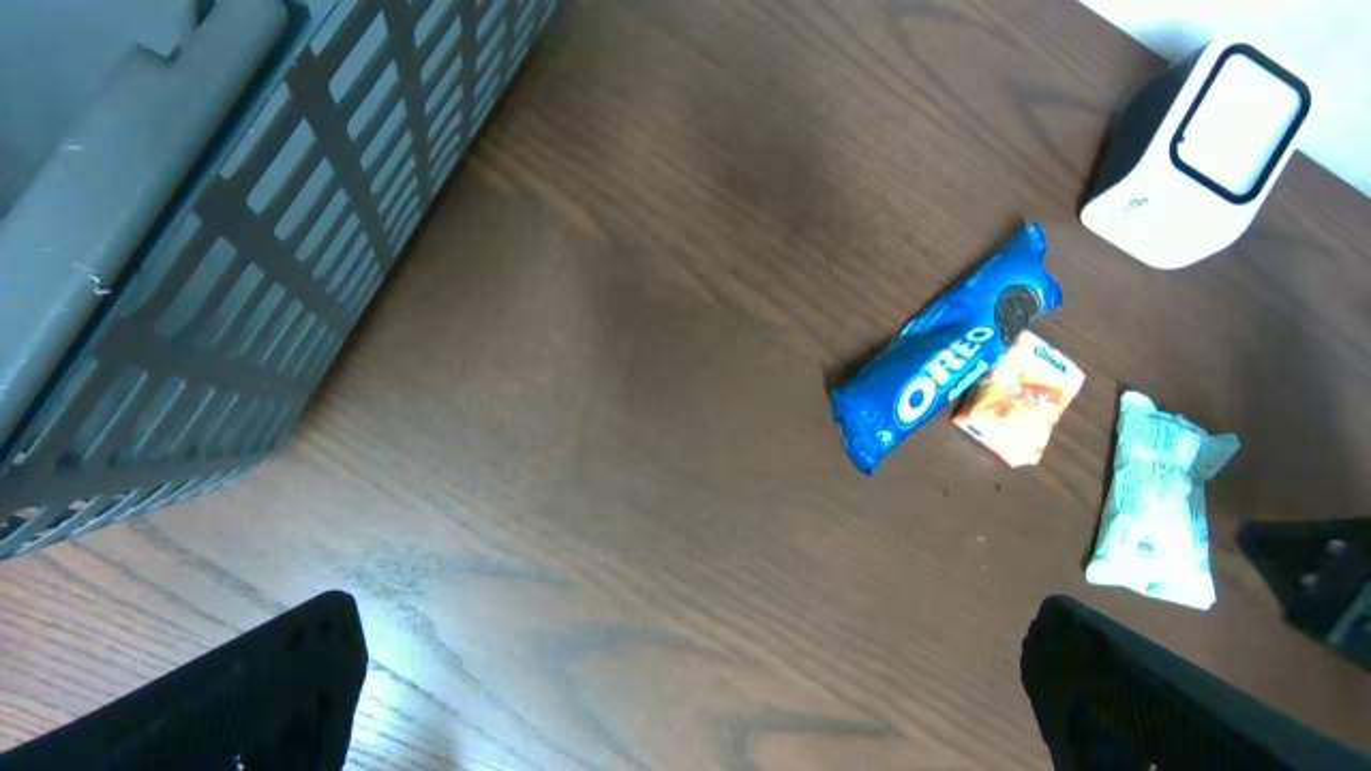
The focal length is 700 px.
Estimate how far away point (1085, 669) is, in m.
0.082
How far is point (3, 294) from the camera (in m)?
0.124
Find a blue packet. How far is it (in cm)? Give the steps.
Pixel: (950, 343)
Opposite edges: (920, 315), (976, 380)
Apparent size = √((976 − 920)² + (380 − 315)²) = 86 px
Physical size ≈ 5.4 cm
Distance = focal length × physical size ÷ apparent size = 700 × 5.4 ÷ 86 = 44.0 cm
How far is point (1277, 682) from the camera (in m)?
0.482
